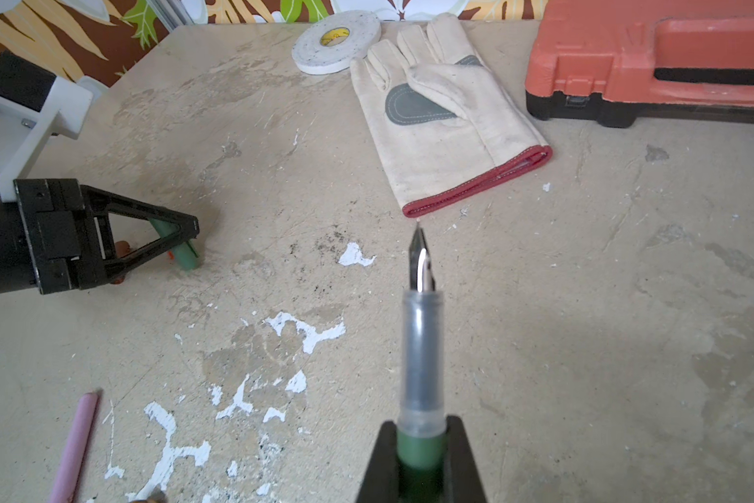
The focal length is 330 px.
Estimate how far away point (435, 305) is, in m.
0.084
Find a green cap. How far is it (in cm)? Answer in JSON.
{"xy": [184, 258], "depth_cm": 29.1}
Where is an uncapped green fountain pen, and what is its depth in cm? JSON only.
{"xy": [420, 363], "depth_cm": 8.2}
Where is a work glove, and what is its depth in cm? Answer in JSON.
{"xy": [445, 129], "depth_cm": 29.8}
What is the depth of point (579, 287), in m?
0.219
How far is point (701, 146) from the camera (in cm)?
24.9
